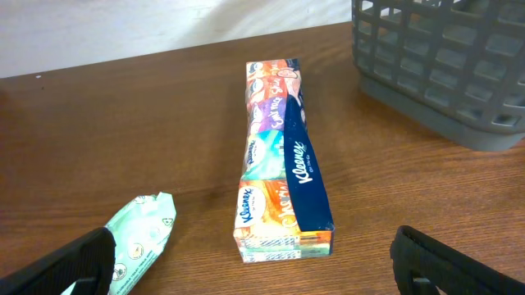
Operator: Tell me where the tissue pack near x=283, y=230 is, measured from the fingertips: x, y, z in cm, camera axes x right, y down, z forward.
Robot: 1.6, 2.6, 9.9
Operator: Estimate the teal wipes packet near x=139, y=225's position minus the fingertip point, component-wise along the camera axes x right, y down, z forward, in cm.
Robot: -10.6, 3.3, 13.4
